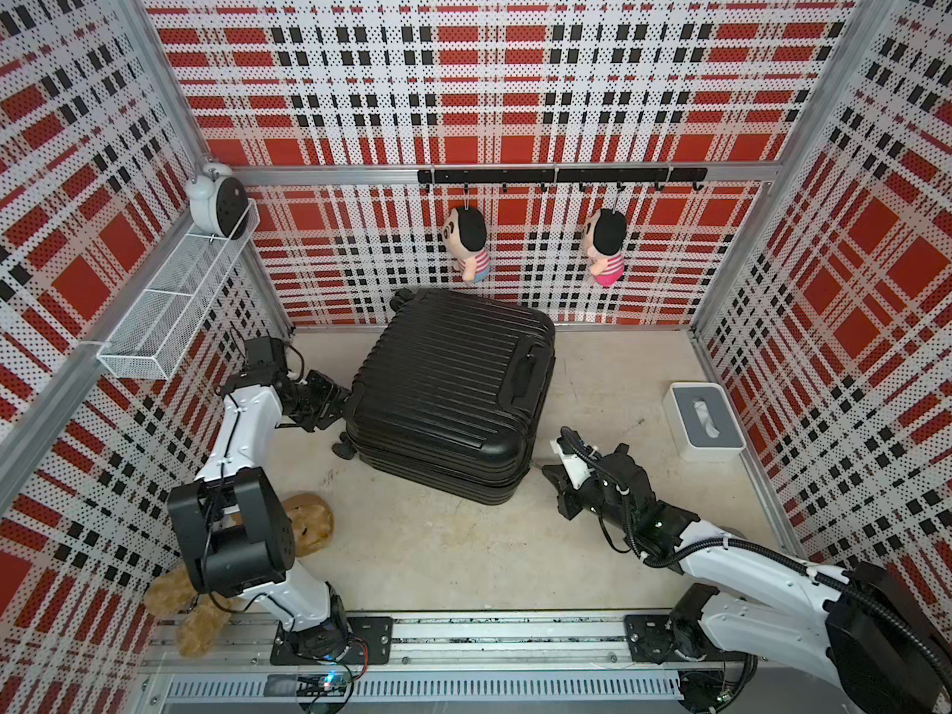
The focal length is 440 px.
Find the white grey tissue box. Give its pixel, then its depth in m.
(703, 426), 0.970 m
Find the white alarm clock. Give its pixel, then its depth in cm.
(219, 200), 79.5 cm
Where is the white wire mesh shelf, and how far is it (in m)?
(155, 335), 0.705 m
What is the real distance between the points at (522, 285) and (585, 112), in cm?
45.4
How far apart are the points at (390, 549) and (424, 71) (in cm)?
90.0
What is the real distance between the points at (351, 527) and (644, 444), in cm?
66.9
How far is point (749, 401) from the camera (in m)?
1.06
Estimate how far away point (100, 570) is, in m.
0.66
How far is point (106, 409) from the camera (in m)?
0.67
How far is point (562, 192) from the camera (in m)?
0.98
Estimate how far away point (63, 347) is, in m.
0.60
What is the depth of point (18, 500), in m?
0.54
